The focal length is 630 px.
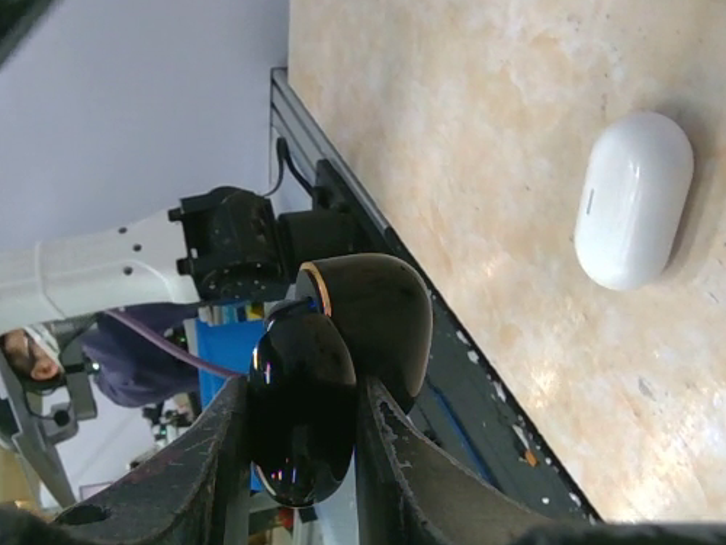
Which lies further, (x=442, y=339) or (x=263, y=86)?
(x=263, y=86)

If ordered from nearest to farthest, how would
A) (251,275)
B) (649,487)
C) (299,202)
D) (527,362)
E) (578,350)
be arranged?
(649,487) < (578,350) < (527,362) < (251,275) < (299,202)

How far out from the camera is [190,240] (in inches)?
19.23

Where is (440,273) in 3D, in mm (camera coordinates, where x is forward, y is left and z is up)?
(428, -52, -1)

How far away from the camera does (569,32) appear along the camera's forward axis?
11.03 inches

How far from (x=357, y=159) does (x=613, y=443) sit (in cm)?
33.3

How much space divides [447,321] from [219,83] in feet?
1.560

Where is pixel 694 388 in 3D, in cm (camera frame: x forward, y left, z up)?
(24.1, -12.5, -4.4)

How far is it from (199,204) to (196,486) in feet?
1.427

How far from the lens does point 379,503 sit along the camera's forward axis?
89 millimetres

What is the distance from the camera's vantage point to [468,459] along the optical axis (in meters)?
0.412

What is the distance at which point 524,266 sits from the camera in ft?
1.100

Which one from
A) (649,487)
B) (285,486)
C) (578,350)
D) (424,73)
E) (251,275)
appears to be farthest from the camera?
(251,275)

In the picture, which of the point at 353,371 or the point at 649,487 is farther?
the point at 649,487

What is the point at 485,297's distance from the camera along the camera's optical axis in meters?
0.378

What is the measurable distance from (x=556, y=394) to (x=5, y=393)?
27.39 inches

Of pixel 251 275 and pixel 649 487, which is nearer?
pixel 649 487

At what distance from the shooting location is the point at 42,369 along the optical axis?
866 millimetres

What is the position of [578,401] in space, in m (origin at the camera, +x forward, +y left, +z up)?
(0.307, -0.104, -0.063)

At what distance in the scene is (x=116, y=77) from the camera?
0.705 meters

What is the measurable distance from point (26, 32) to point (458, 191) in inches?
10.61

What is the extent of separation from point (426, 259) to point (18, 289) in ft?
0.991

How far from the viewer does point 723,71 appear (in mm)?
215
